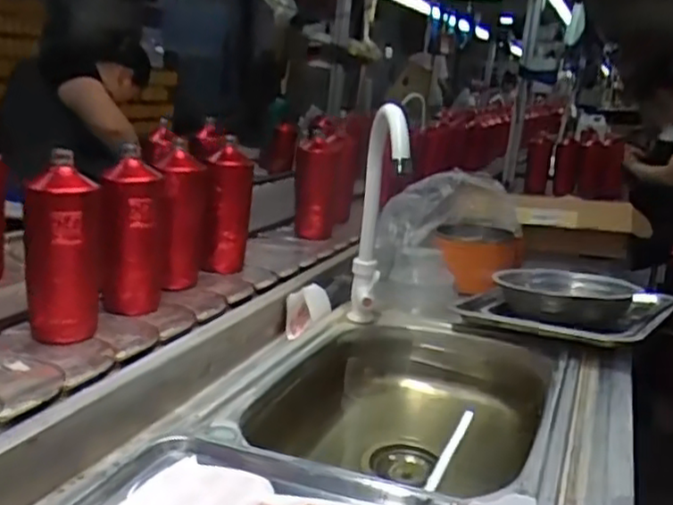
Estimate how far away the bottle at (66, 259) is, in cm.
77.6
